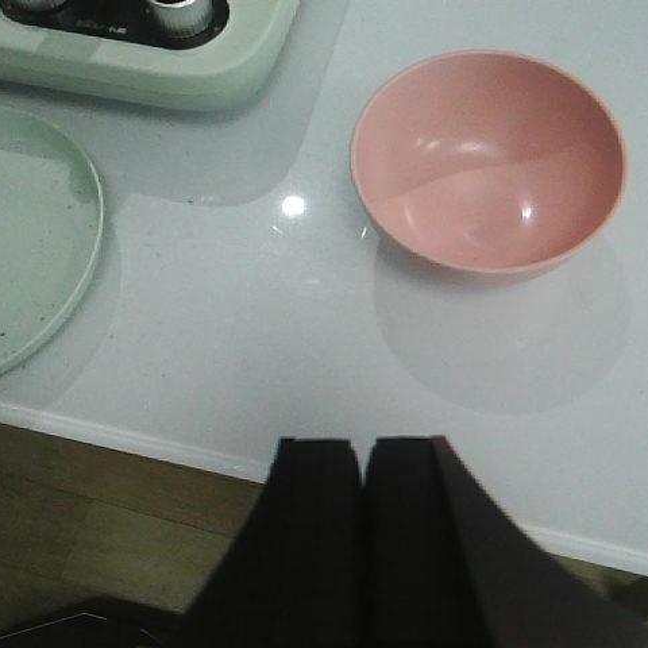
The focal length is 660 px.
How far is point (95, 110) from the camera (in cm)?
42.3
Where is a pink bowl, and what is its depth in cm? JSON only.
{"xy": [488, 161], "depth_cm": 38.0}
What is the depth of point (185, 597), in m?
1.028
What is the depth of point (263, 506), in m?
0.091
